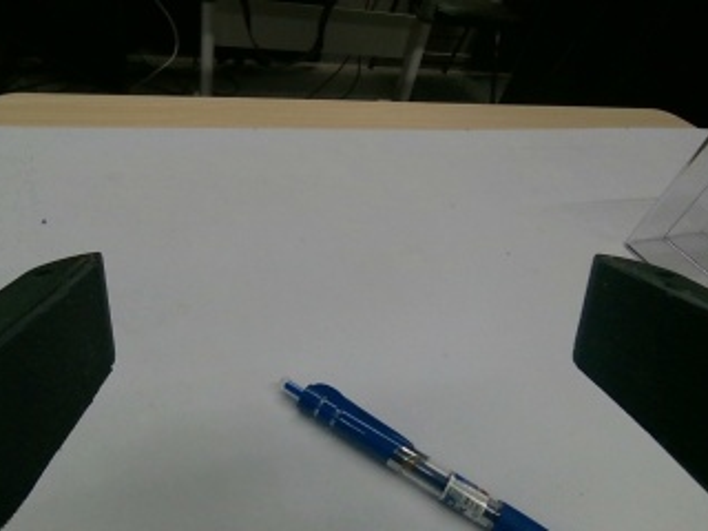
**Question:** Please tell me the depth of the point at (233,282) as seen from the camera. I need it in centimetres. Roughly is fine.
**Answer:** Depth: 25 cm.

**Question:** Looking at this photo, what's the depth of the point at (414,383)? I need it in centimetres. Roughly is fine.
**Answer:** 23 cm from the camera.

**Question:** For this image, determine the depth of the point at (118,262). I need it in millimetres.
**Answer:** 244 mm, roughly.

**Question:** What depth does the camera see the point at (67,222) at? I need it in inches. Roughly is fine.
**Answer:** Depth: 10 in.

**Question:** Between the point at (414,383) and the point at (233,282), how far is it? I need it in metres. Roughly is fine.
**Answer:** 0.11 m or so.

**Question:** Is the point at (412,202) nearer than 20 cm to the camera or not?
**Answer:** no

